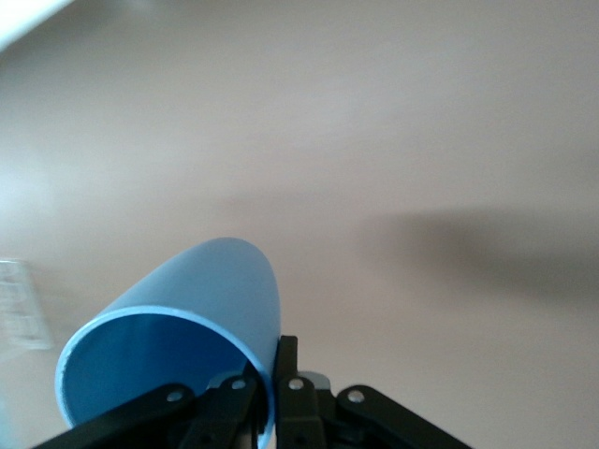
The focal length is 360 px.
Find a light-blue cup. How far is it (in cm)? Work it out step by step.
Pixel: (200, 317)
Edge pixels: (87, 324), (276, 346)
Size in pixels = sqrt((276 - 87)^2 + (346 - 324)^2) = 190 px
Actual size: about 6.5 cm
Depth = focal length * actual size / size in pixels = 360 * 6.5 / 190 = 12.3 cm
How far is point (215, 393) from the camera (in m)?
0.114
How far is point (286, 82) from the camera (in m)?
0.371
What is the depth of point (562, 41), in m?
0.254
